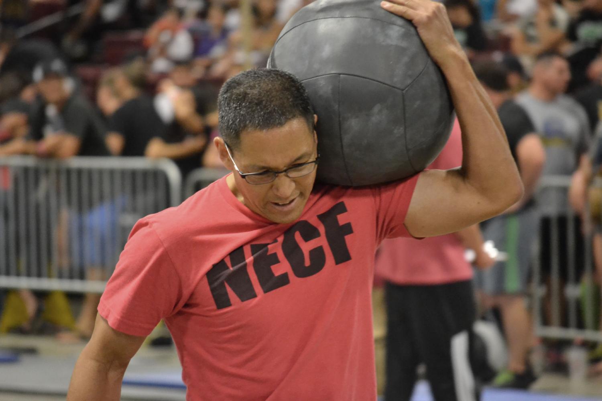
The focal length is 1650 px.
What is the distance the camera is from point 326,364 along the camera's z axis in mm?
3933

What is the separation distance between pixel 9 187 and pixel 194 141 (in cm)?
150

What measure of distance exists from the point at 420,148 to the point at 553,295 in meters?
6.91

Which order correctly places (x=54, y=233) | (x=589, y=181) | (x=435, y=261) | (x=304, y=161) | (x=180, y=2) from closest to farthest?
(x=304, y=161) → (x=435, y=261) → (x=589, y=181) → (x=54, y=233) → (x=180, y=2)

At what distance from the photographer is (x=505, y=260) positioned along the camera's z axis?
993 cm

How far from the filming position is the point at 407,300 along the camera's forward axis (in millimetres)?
7374

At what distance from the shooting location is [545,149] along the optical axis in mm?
10804

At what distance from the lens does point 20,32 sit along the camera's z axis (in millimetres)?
21594

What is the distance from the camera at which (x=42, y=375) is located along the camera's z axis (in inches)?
436

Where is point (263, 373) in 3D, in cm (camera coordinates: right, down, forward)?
(-9, 41, 391)

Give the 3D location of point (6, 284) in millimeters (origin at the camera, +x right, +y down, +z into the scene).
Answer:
(-2264, 643, 12716)

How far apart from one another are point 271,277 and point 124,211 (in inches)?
326

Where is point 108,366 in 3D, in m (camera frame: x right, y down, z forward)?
(-0.46, 0.39, 3.92)

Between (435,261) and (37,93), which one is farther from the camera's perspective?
(37,93)

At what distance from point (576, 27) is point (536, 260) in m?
3.21

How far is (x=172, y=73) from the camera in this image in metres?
14.2

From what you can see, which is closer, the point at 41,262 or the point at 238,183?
the point at 238,183

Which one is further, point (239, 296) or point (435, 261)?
point (435, 261)

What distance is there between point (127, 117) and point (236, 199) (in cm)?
858

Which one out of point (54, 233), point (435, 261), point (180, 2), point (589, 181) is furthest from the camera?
point (180, 2)

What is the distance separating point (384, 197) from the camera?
4095mm

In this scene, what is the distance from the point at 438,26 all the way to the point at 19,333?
32.0 ft

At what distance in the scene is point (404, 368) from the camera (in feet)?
25.1
